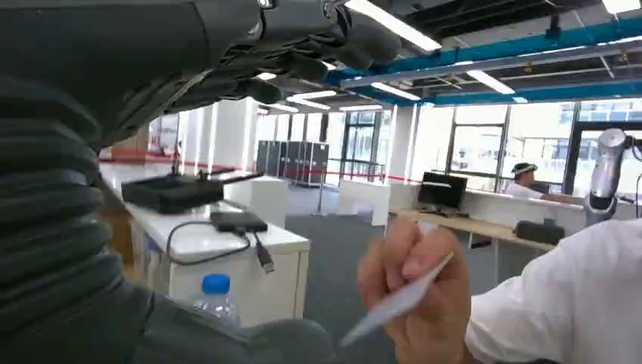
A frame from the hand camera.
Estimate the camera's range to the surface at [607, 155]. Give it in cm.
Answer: 135.6 cm.
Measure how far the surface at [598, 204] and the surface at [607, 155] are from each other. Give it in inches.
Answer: 8.3 in.
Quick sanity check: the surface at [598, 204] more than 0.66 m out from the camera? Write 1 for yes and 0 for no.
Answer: 1
